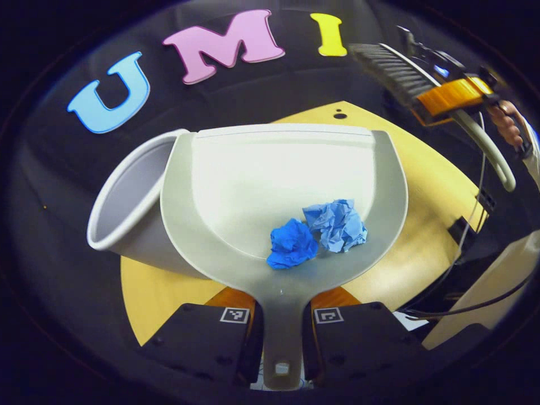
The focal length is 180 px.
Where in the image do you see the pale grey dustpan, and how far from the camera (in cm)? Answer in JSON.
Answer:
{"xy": [281, 169], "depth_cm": 15.7}

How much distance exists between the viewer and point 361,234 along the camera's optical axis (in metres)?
0.126

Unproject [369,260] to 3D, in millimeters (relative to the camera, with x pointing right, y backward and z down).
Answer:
(70, -106, 46)

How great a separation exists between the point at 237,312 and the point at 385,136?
0.635 ft

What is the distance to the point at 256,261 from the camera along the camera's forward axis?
0.460 ft

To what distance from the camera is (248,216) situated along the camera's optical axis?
6.12 inches

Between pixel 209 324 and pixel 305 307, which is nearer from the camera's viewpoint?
pixel 209 324

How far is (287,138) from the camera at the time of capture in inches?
5.93

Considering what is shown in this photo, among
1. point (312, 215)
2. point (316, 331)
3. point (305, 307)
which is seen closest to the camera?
point (316, 331)

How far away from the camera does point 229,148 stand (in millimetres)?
158

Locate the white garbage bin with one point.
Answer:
(129, 196)

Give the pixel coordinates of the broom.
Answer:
(394, 70)

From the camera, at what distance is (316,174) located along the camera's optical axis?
15.5cm

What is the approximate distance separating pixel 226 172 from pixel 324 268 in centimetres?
12.5

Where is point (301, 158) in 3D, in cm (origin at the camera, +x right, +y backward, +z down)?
(2.8, -15.5, -4.5)

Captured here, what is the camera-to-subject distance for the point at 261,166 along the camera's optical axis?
6.23 inches

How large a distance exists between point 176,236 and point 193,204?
1.69 inches

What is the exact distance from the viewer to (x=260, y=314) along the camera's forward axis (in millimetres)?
82

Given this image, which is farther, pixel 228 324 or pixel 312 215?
pixel 312 215

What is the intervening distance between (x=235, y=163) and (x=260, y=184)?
0.032 meters
